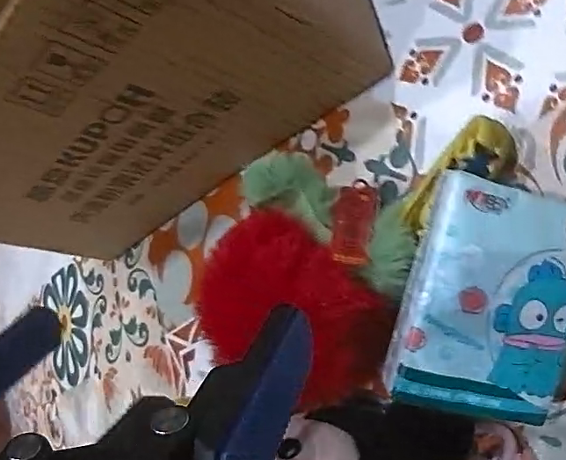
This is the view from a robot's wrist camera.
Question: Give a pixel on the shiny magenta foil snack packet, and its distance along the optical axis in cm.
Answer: Shiny magenta foil snack packet not visible.

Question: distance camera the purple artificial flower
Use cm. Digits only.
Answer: Not visible.

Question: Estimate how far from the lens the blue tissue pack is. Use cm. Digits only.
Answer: 14.6

